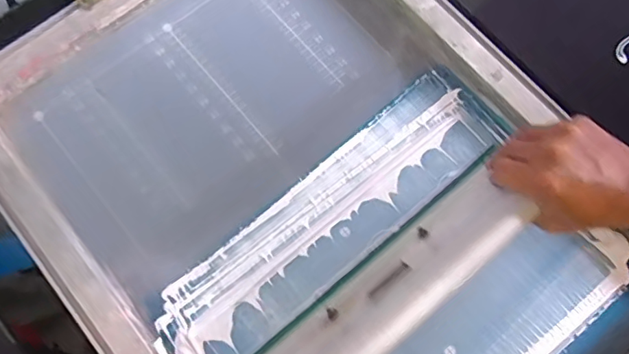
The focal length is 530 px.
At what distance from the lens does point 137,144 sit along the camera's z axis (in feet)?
1.890

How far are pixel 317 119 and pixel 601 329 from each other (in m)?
0.343

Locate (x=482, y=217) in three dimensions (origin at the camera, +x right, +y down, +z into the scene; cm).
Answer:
(13.8, 3.3, 41.6)

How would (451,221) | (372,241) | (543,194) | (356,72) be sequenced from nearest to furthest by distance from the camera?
1. (543,194)
2. (451,221)
3. (372,241)
4. (356,72)

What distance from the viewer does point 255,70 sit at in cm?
58.2

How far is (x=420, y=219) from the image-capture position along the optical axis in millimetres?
476

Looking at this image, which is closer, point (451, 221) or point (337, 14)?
point (451, 221)

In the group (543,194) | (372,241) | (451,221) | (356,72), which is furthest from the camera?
(356,72)

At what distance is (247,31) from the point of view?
59.9 centimetres

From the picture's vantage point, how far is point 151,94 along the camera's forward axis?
59.0cm

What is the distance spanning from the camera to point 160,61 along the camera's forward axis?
60.2cm

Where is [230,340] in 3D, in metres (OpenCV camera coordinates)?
(-0.074, 0.151, 0.503)

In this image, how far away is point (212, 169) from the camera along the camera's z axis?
0.557 metres

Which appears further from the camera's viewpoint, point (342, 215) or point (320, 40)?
point (320, 40)

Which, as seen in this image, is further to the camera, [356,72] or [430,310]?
[356,72]

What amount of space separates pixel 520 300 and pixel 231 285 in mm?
271

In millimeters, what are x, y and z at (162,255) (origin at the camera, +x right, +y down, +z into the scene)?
(-140, 76, 535)

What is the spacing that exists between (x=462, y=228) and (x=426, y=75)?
0.641 ft

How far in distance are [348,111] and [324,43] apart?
0.086 metres

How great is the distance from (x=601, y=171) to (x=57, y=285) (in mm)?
474

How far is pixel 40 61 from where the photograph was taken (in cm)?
60.4

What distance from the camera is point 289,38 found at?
592mm

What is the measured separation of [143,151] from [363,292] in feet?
0.905
